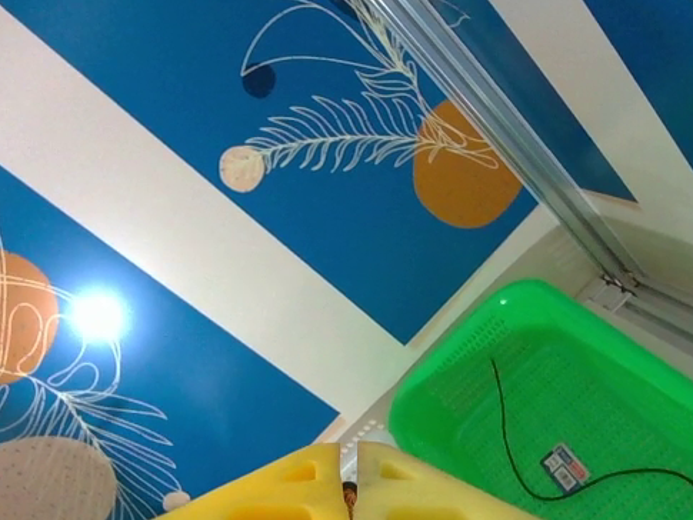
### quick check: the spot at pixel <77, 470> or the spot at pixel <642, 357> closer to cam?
It's the spot at pixel <642, 357>.

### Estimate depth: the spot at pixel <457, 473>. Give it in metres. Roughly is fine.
About 0.67 m from the camera.

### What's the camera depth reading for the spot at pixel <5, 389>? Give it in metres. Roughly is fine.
Estimated at 0.62 m.

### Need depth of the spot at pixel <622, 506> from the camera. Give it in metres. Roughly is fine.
The spot at pixel <622, 506> sits about 0.52 m away.

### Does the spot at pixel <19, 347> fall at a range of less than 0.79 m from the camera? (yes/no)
yes

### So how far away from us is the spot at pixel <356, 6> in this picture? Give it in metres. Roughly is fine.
It's roughly 0.60 m from the lens.

